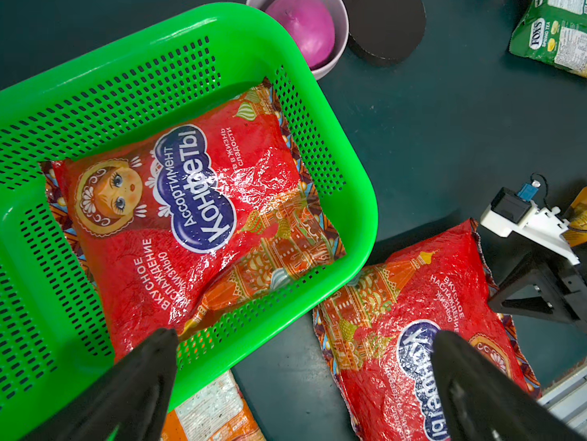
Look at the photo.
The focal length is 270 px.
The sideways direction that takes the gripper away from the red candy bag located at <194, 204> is right.
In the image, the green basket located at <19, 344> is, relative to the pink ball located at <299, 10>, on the left.
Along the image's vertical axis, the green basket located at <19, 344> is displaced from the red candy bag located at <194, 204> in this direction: down.
